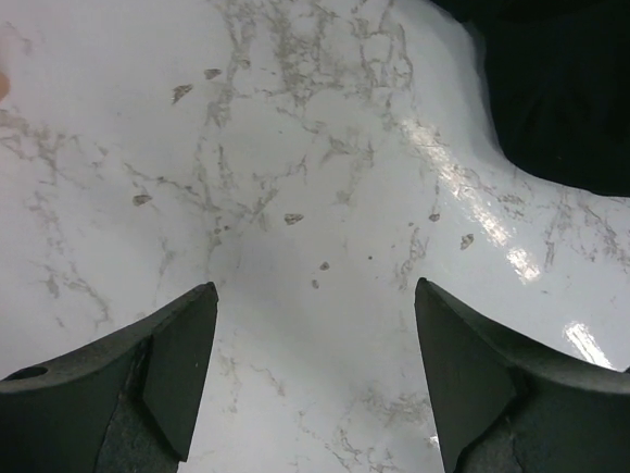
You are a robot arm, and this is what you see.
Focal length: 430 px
Q1. Depth estimate for the surface at (509,210), please. I need it in m. Use a full sentence.
A1. In camera coordinates, the surface at (509,210) has a depth of 0.252 m.

Q2. Of the two, the surface at (628,145) and the surface at (482,340), which is closest to the camera? Use a full sentence.
A2. From the camera's viewpoint, the closer of the surface at (628,145) and the surface at (482,340) is the surface at (482,340).

Q3. From where this photo was taken, how far away is the surface at (241,199)? I need it in m. Use a full sentence.
A3. Seen from the camera, the surface at (241,199) lies at a depth of 0.242 m.

Q4. Taking depth into account, what's the distance between the surface at (509,210) and the surface at (19,334)? I need it in m. Use a full sentence.
A4. The Euclidean distance from the surface at (509,210) to the surface at (19,334) measures 0.297 m.

Q5. What is the depth value of the surface at (19,334)? I need it in m. Use a full sentence.
A5. The surface at (19,334) has a depth from the camera of 0.246 m.

Q6. What is the distance between the camera and the surface at (3,54)? I need it in m. Use a full sentence.
A6. Looking through the camera, the surface at (3,54) is about 0.223 m away.

